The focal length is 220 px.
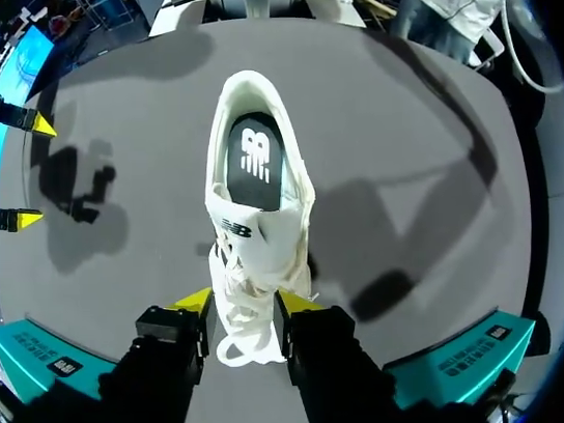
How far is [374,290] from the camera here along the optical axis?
26.4 centimetres

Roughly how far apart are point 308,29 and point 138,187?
394 mm

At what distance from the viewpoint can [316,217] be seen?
10.52 inches

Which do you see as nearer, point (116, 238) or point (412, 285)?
point (116, 238)

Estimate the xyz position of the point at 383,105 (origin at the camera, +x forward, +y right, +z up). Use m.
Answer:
(0.292, 0.164, 0.165)

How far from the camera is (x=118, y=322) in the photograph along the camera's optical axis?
22.9 centimetres

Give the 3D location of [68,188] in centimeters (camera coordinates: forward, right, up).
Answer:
(23.9, -35.8, 4.1)

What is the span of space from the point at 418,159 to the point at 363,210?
135 mm

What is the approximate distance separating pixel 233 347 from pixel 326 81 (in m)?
0.399

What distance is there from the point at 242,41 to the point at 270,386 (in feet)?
1.767

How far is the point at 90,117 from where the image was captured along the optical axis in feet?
0.830

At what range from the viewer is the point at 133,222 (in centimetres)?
24.7

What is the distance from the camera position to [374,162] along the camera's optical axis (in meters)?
0.281

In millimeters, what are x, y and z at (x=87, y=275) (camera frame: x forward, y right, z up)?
(231, -298, -102)

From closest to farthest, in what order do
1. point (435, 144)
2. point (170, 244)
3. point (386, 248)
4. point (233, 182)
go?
point (233, 182), point (170, 244), point (386, 248), point (435, 144)

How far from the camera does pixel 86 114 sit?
0.828 feet

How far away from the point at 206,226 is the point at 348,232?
17.6 centimetres

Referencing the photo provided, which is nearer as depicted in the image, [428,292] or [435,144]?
[428,292]

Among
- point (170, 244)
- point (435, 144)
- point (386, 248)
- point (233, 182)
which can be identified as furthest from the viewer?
point (435, 144)

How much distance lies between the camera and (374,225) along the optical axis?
0.894 ft

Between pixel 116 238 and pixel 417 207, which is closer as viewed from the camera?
pixel 116 238

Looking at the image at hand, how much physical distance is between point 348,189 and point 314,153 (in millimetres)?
63

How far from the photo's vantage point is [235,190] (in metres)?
0.224
